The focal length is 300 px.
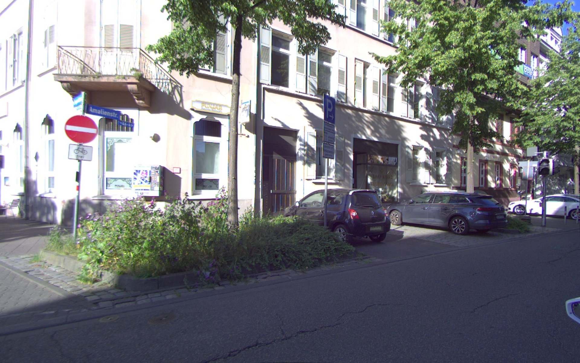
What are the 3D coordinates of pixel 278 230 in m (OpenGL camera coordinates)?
(-0.32, -1.01, -6.70)

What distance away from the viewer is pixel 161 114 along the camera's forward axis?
1058cm

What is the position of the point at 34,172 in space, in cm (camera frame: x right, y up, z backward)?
(-1039, 44, -1200)

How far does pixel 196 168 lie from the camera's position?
37.9 feet

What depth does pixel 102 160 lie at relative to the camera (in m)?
10.7

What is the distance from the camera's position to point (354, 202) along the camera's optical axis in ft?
25.5

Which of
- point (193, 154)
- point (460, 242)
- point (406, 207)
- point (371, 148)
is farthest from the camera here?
point (371, 148)

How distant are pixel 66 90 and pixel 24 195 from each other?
5.07 metres

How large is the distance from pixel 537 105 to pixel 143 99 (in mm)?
25157

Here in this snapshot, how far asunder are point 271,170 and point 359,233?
21.1ft

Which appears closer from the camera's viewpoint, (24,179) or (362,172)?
(24,179)

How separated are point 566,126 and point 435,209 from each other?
19376mm

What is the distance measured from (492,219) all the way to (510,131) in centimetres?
1617

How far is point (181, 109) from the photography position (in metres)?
10.9

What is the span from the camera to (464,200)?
10.5 meters

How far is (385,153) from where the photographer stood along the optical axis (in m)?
17.4

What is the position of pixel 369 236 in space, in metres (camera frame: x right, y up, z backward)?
(2.29, -1.50, -8.77)

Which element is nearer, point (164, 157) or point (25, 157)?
point (164, 157)

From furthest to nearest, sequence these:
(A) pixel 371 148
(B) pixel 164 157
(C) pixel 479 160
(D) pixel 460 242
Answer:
(C) pixel 479 160 > (A) pixel 371 148 > (B) pixel 164 157 > (D) pixel 460 242

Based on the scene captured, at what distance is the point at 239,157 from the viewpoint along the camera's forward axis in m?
12.2

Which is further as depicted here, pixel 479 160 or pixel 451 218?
pixel 479 160

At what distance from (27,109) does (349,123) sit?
14.3 meters

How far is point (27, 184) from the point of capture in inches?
487
